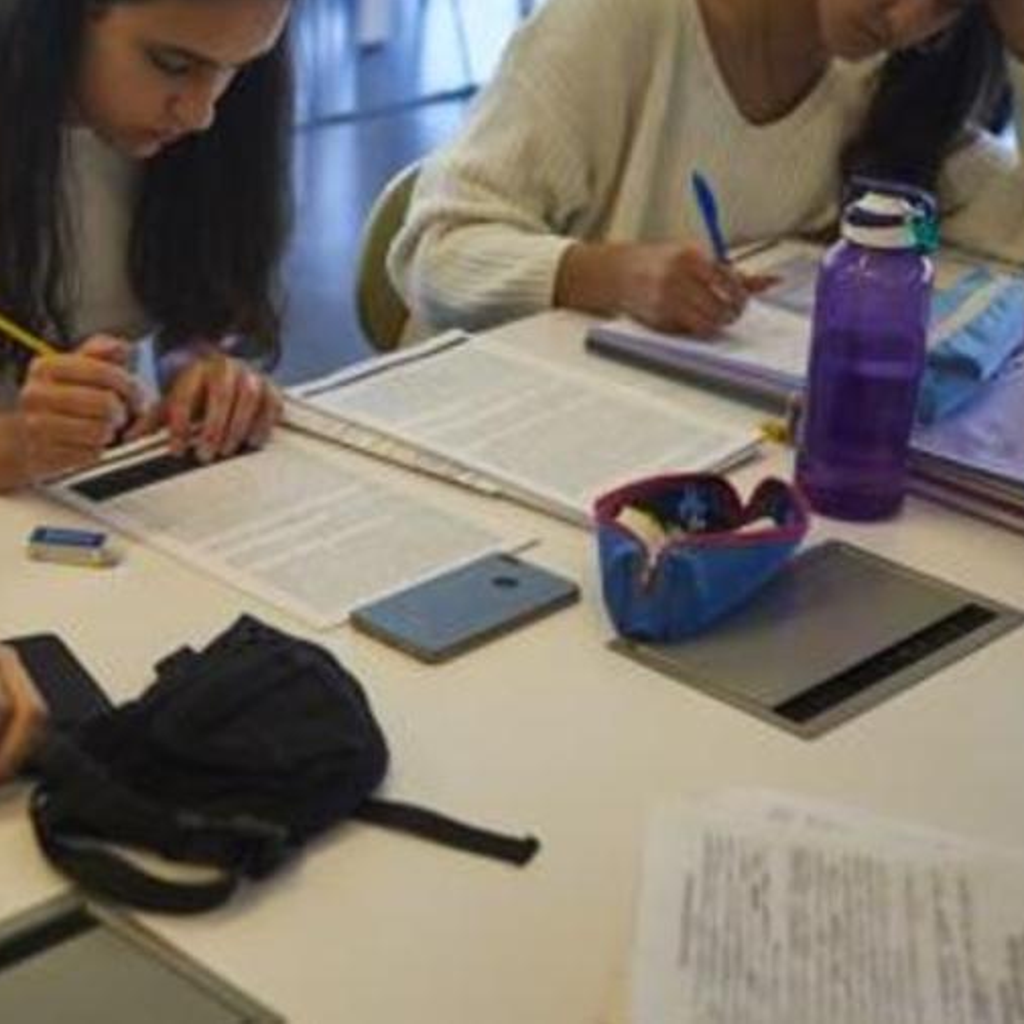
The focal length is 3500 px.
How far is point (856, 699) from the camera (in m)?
1.96
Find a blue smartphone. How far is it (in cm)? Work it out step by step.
Position in the image: (466, 606)
Edges: (360, 632), (573, 582)
Size in the image = √((573 - 360)² + (632 - 582)²) = 219 px
Actual size ≈ 12.7 cm
Depth = focal length × actual size / size in the image = 3500 × 12.7 / 219 = 203.0 cm
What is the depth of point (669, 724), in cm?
192.7
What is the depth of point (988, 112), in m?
2.82
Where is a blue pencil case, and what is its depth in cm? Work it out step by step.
Position in the image: (691, 551)
Edges: (604, 582), (805, 510)
Size in the image = √((805 - 604)² + (582 - 510)²) = 214 px
Actual size ≈ 12.3 cm
Depth = focal length × actual size / size in the image = 3500 × 12.3 / 214 = 201.2 cm
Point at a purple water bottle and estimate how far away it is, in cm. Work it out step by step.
Position in the image: (868, 358)
Edges: (844, 517), (890, 189)
Size in the image = √((890 - 844)² + (517 - 189)²) = 331 px
Actual size ≈ 20.5 cm
Depth = focal length × actual size / size in the image = 3500 × 20.5 / 331 = 216.8 cm
